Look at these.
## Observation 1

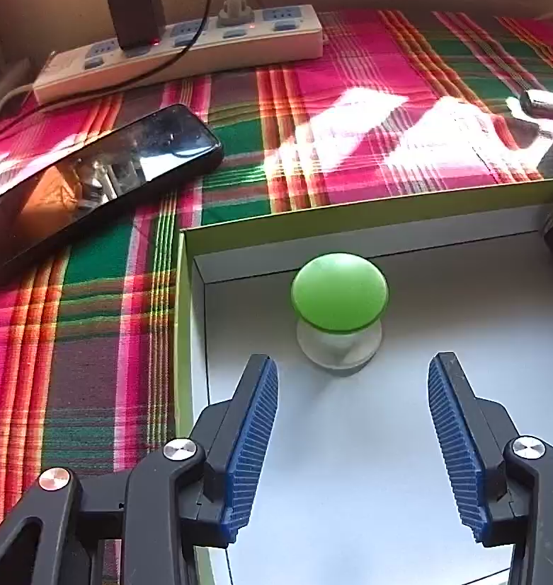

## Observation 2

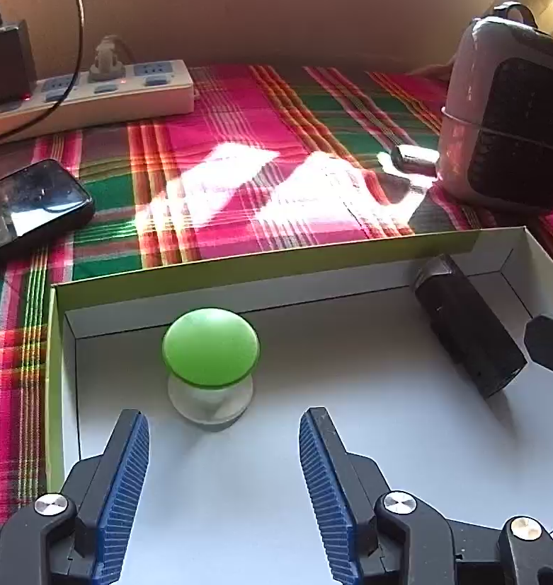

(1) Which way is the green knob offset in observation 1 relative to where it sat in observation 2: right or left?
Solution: Right
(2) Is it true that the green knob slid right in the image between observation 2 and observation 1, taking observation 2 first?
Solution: Yes
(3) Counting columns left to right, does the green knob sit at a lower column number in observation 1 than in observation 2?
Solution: No
